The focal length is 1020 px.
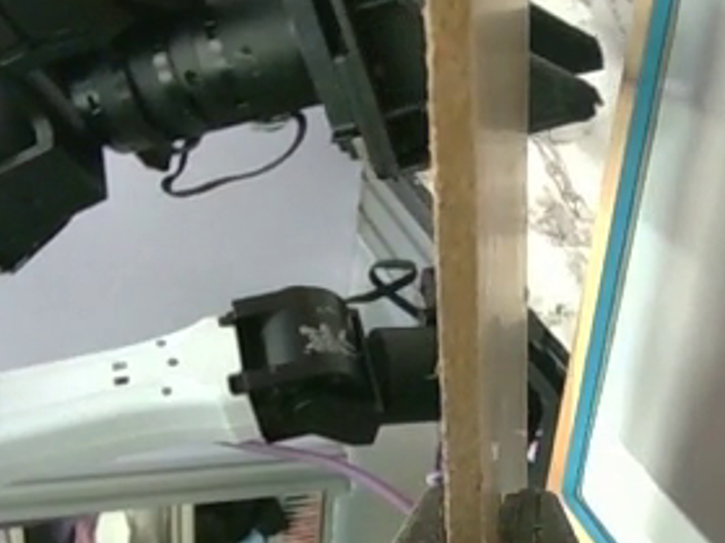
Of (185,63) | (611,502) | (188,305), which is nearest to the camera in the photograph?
(185,63)

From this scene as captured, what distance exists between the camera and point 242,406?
595mm

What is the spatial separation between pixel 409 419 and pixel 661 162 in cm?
26.4

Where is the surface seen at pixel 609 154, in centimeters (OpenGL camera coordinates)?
(11.6, 5.5, -47.6)

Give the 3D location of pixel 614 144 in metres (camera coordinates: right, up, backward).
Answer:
(0.117, 0.060, -0.471)

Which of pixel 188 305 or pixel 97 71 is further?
pixel 188 305

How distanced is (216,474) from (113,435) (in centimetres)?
12.9

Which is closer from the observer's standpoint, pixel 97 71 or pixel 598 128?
pixel 97 71

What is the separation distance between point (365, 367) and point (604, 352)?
17.5 centimetres

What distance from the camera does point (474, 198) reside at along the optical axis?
0.081 meters

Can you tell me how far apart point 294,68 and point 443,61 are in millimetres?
354

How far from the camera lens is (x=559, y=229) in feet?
1.772

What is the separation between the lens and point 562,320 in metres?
0.540

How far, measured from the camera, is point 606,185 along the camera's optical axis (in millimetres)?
475

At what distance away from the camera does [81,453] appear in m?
0.599

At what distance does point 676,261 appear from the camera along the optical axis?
0.428 m

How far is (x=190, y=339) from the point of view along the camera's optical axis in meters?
0.611

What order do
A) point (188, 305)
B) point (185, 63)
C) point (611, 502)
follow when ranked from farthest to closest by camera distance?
point (188, 305)
point (611, 502)
point (185, 63)

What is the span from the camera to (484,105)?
8.4cm

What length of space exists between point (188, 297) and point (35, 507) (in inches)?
12.07

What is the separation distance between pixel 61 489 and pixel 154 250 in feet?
0.963

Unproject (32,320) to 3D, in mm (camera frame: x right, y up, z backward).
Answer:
(-267, -43, -895)
